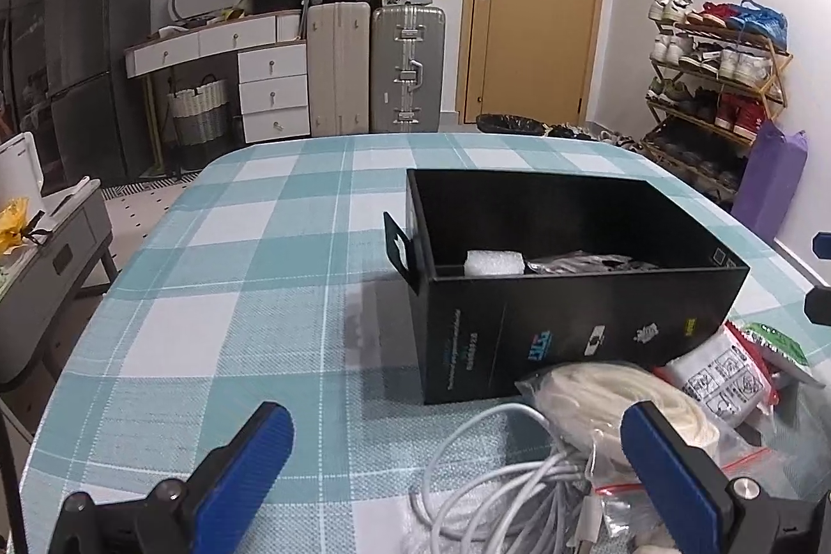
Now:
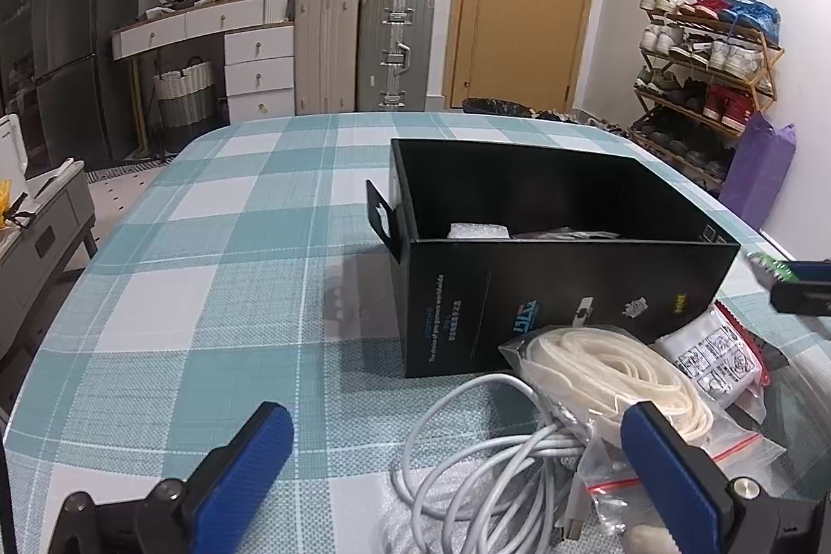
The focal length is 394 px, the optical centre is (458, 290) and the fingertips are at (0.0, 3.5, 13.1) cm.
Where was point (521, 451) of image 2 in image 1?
[534, 476]
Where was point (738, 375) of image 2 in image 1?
[747, 396]
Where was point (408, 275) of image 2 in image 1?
[426, 310]
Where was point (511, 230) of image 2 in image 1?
[526, 256]
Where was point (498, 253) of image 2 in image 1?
[513, 289]
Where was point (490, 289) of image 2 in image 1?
[505, 322]
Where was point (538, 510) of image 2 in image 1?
[550, 531]
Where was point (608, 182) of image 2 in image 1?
[621, 204]
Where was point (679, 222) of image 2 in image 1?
[691, 243]
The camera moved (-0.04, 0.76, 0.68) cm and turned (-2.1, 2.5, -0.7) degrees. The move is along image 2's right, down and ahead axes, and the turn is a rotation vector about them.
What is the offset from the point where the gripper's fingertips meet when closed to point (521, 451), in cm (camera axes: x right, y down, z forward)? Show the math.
Same point in image 1: (534, 476)
Lens distortion: too large to triangulate
Estimated depth ~ 10.7 cm
Right of the camera ~ 1.8 cm
Down from the camera ~ 4.7 cm
From the fingertips = (right, down, depth) - fingertips = (1.8, 4.7, 10.7) - (0.0, 3.5, 13.1) = (1.8, 1.2, -2.4) cm
If I closed now, would that point be between the fingertips? maybe
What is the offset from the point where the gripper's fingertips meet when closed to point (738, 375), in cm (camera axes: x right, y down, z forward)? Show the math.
Same point in image 1: (747, 396)
Lens distortion: too large to triangulate
Estimated depth ~ 15.7 cm
Right of the camera ~ 14.1 cm
Down from the camera ~ 4.2 cm
From the fingertips = (right, down, depth) - fingertips = (14.1, 4.2, 15.7) - (0.0, 3.5, 13.1) = (14.1, 0.7, 2.6) cm
If I closed now, would that point be between the fingertips? no
